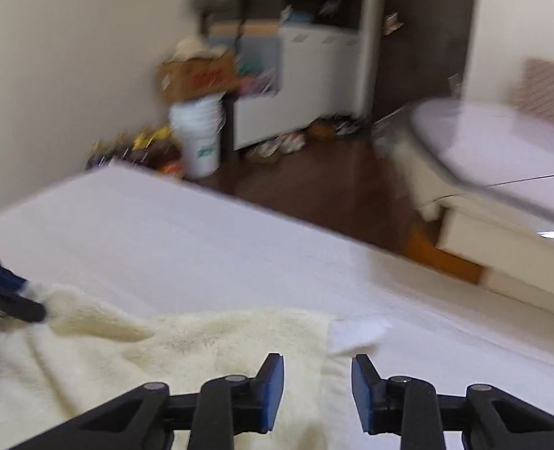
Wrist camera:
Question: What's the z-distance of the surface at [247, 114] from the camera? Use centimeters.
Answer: 221cm

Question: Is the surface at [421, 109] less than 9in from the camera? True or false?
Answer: false

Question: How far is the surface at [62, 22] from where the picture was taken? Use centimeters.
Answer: 138cm

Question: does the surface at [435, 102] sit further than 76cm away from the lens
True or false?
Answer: false

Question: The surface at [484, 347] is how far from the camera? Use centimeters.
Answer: 22cm

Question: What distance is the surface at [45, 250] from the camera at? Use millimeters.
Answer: 329mm

